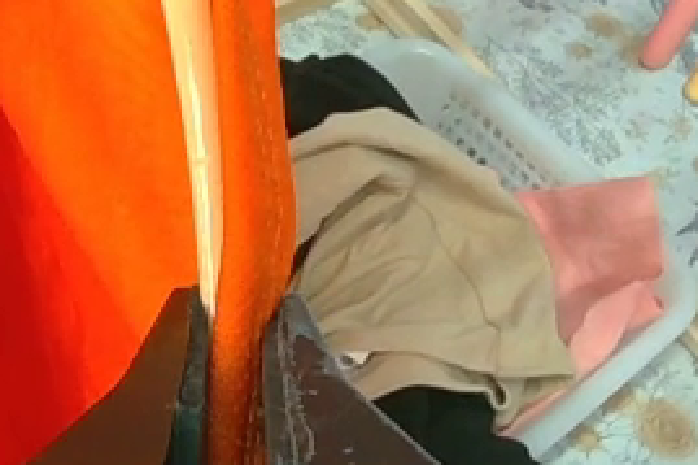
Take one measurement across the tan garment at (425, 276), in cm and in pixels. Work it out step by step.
Real size ≈ 18.4 cm
Opposite edges: (328, 120), (514, 417)
Size in pixels = √((514 − 328)² + (417 − 120)²) = 350 px
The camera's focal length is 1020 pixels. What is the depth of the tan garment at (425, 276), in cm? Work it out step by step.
Distance = focal length × real size ÷ size in pixels = 1020 × 18.4 ÷ 350 = 53.6 cm
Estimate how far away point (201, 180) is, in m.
0.130
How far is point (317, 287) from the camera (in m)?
0.570
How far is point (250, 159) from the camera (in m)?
0.129
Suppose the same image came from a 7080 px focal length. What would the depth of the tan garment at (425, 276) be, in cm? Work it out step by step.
Distance = focal length × real size ÷ size in pixels = 7080 × 18.4 ÷ 350 = 372.2 cm
